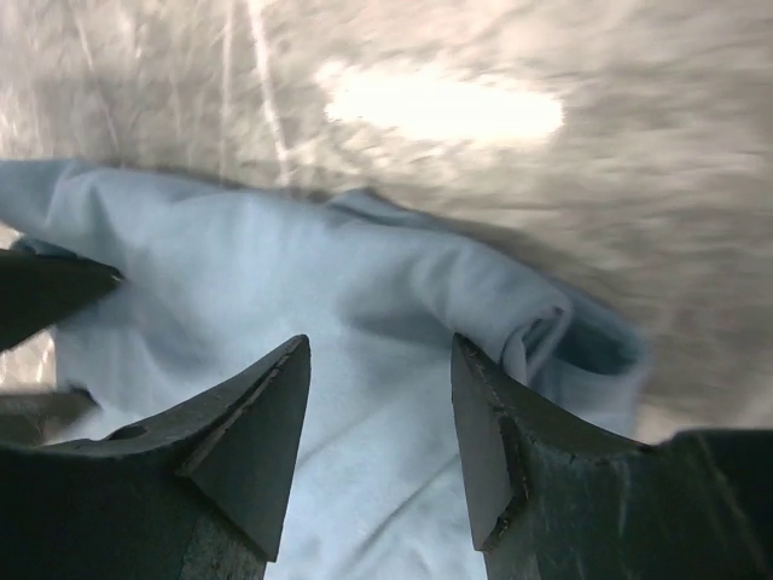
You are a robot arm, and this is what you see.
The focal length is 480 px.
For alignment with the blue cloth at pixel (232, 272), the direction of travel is left.
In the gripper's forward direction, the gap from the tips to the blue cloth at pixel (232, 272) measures 4.9 cm.
